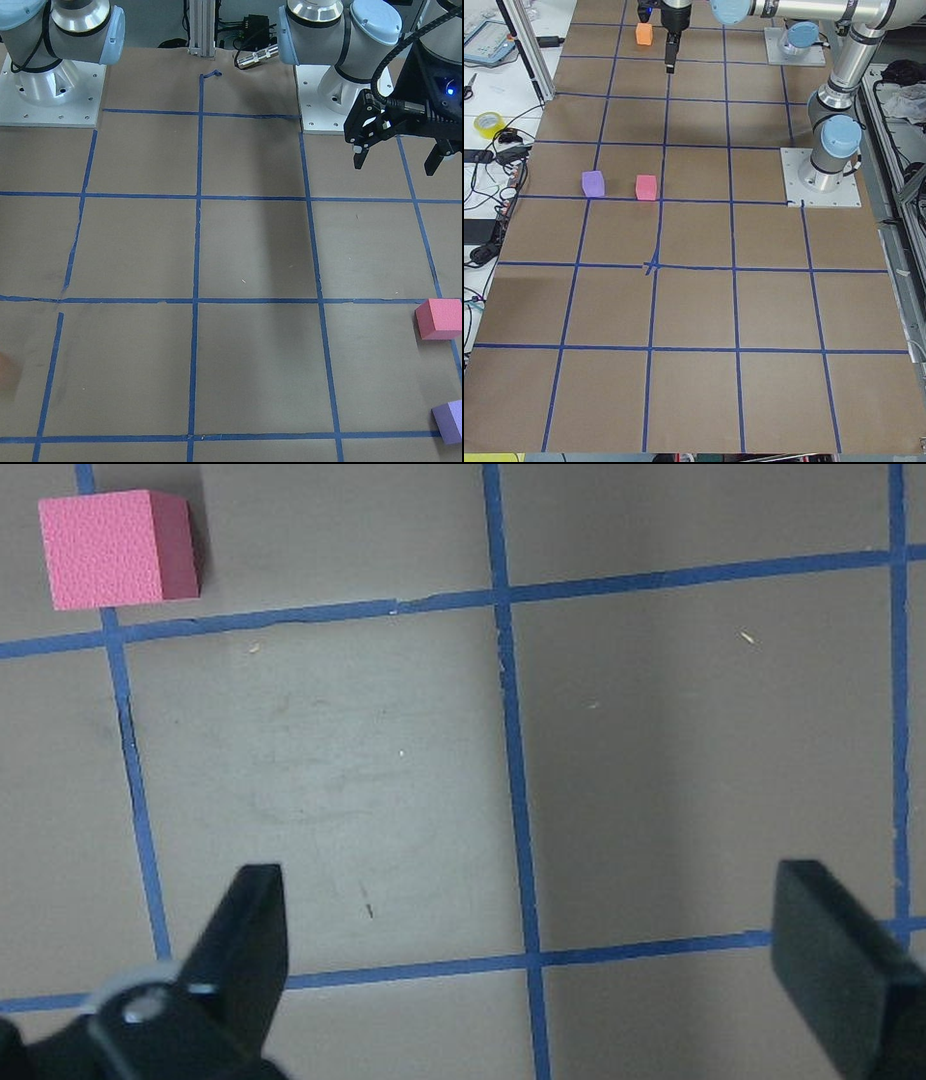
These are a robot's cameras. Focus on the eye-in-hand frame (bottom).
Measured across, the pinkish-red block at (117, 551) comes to 79 mm.
